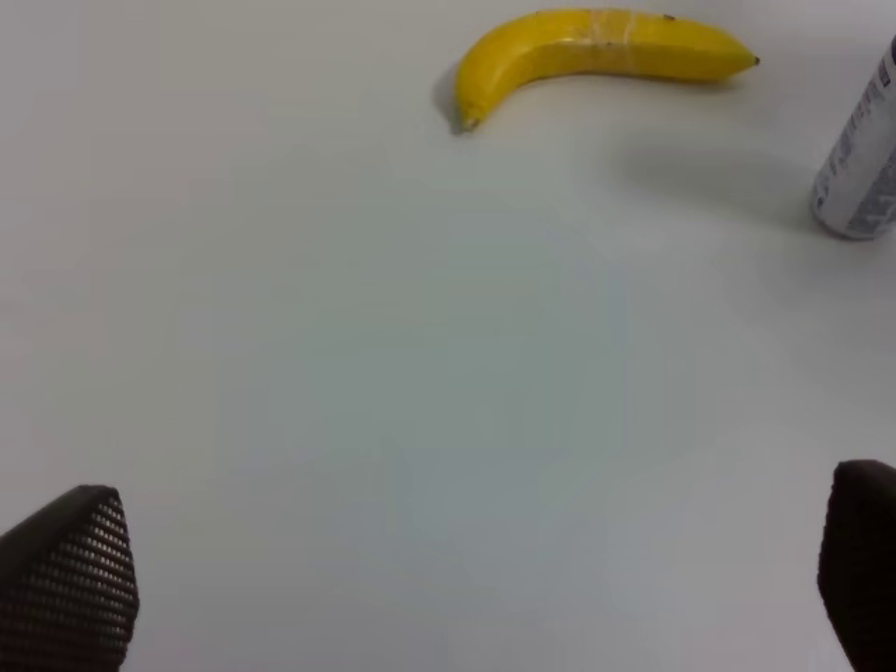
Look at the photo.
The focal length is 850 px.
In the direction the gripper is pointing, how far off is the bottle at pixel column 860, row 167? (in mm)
~317 mm.
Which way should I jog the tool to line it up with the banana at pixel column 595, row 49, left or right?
Right.
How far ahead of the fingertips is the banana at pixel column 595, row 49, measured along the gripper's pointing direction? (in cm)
~41.5 cm.
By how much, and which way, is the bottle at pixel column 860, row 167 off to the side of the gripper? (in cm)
Right by 19.9 cm.
